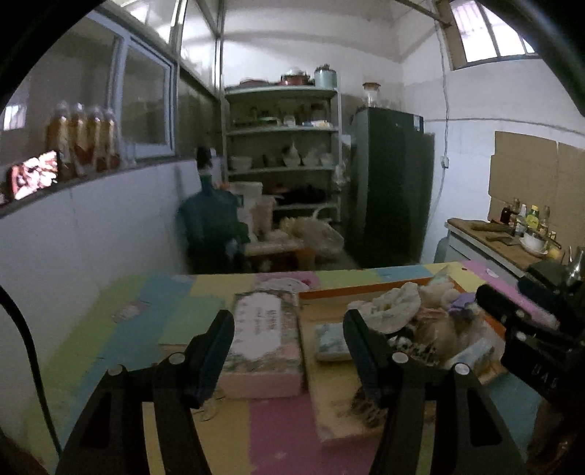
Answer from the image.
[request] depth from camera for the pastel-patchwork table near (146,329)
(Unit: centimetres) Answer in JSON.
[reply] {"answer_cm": 30.2}
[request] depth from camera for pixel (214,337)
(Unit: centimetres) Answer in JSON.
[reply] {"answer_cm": 8.9}
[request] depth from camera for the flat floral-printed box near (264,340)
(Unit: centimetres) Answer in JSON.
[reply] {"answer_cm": 22.0}
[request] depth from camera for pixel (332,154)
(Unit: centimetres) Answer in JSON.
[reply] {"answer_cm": 187.7}
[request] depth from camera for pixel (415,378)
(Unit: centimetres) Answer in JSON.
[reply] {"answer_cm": 6.0}
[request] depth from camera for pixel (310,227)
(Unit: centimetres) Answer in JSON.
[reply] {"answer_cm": 116.7}
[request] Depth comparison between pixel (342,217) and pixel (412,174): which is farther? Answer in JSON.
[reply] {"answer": "pixel (342,217)"}
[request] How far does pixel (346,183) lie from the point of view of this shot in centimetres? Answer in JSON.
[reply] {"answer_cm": 202.1}
